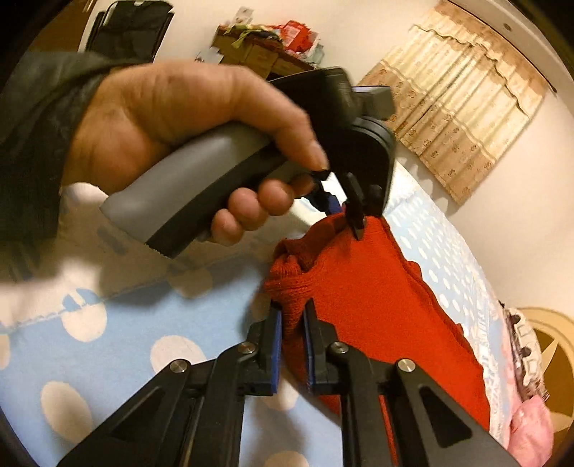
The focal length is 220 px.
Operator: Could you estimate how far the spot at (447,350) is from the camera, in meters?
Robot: Somewhere near 0.221 m.
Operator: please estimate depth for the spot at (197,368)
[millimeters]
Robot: That's 66 mm.
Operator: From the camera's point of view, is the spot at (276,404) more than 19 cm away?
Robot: No.
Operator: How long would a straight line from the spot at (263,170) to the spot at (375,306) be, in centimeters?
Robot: Close to 15.7 cm.
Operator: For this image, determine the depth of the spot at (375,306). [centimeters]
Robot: It's about 19.2 cm away.
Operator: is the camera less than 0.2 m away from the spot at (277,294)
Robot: Yes.
